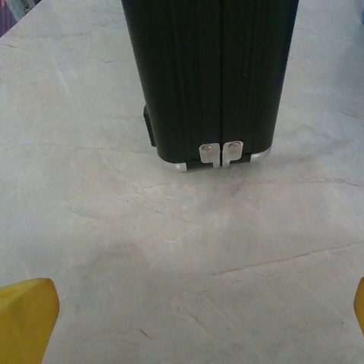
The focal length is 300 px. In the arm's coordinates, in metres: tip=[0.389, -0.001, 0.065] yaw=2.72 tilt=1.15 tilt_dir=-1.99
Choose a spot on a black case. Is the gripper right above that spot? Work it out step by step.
Black case: pixel (211, 76)
Where the gripper would land: (207, 333)
Offset right in the picture ≈ 0.004 m
Offset up in the picture ≈ 0.079 m
Picture right, in the arm's axes = (cos(yaw), sin(yaw)) = (cos(2.72), sin(2.72)) = (-0.912, 0.409)
Picture up, in the arm's axes = (-sin(yaw), cos(yaw)) = (-0.409, -0.912)
Move = offset right × picture right + offset up × picture up = 0.004 × (-0.912, 0.409) + 0.079 × (-0.409, -0.912) = (-0.036, -0.070) m
Target = tip + move = (0.389, -0.001) + (-0.036, -0.070) = (0.353, -0.071) m
Length of the move = √((-0.036)² + (-0.070)²) = 0.079 m
Lined up (within 0.02 m)? 0.079 ≥ 0.02, so no
